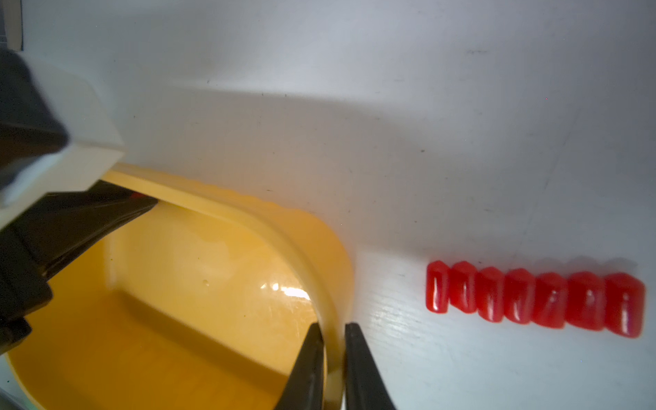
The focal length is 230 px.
Q: nearer the camera? the surface at [494, 255] or the surface at [211, 271]
(1) the surface at [494, 255]
(2) the surface at [211, 271]
A: 1
Q: nearer the camera? the surface at [572, 109] or the surface at [245, 32]
(1) the surface at [245, 32]
(2) the surface at [572, 109]
A: 2
Q: how far is the surface at [211, 271] from the surface at [573, 142] in real life
(1) 8.7 in
(2) 16.3 in
A: 1
Q: So how far away from us is the surface at [486, 310] in this picture?
(1) 4.5 in
(2) 2.4 in
(3) 1.3 in
A: 1
Q: Estimate how far from the lens the surface at [573, 142] is.
(1) 4.0 in
(2) 39.3 in
(3) 8.6 in
(4) 18.4 in
A: 1
